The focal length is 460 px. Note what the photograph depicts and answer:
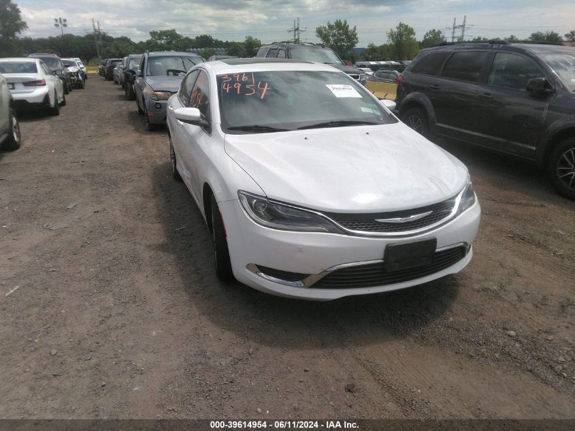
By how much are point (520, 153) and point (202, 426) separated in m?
5.39

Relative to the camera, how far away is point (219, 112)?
12.8ft

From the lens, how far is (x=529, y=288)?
138 inches

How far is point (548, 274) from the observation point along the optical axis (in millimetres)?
3721

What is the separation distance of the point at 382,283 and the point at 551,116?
4062 millimetres

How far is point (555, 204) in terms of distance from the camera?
5.27 meters

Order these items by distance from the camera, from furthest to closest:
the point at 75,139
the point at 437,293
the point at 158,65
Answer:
the point at 158,65 → the point at 75,139 → the point at 437,293

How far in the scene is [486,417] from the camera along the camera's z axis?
231 cm

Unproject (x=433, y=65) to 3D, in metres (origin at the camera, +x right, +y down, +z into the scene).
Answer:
(2.42, -2.49, 7.53)

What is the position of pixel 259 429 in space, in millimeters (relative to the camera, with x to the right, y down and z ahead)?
(-138, 1061, 2262)

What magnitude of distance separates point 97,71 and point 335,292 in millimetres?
57122

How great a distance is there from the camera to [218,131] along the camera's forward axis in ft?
12.2

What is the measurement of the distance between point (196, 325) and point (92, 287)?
3.49ft

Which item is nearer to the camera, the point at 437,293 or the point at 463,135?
the point at 437,293

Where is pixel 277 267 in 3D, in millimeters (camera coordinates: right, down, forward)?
(-59, 327, 2842)

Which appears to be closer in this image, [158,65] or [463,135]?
[463,135]

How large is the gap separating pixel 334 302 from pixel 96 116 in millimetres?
11446

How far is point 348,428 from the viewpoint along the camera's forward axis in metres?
2.26

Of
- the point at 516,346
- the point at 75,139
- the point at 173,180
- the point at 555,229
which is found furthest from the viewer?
the point at 75,139

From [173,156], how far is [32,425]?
438 cm

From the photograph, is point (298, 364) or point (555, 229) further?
point (555, 229)

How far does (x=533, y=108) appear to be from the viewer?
575cm

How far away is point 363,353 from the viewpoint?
2.80 m
